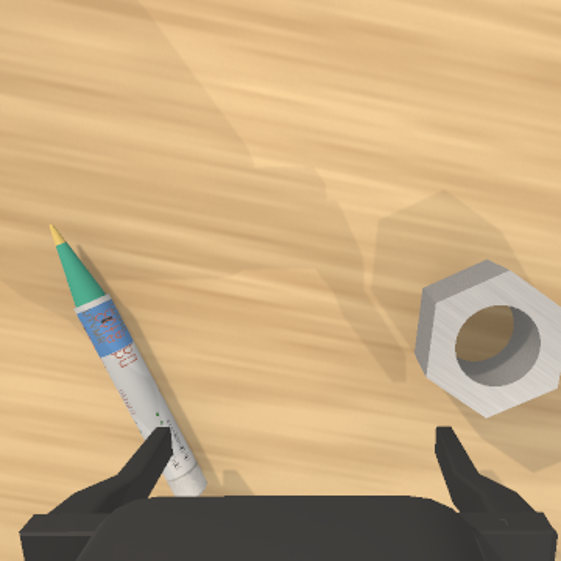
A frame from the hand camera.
The left/right displacement of the nut at column 515, row 362 relative to the tool tip is 6.5 cm right.
Along where the gripper points, the separation between its tips and the nut at column 515, row 362 is 0.6 cm.
From the current fingertip position, the pen at column 128, row 368 is reached by moving 5.4 cm left, 2.1 cm up and 0.7 cm forward.
In the end effector frame, the vertical misalignment between the approach axis and the nut at column 515, row 362 is 2.3 cm up.
Seen from the hand camera, aiming at the surface at column 321, row 240 calls for a shift up.
The axial distance from the jaws to the surface at column 321, row 240 is 1.9 cm.
The left/right displacement of the surface at column 321, row 240 relative to the tool tip is 0.5 cm right.
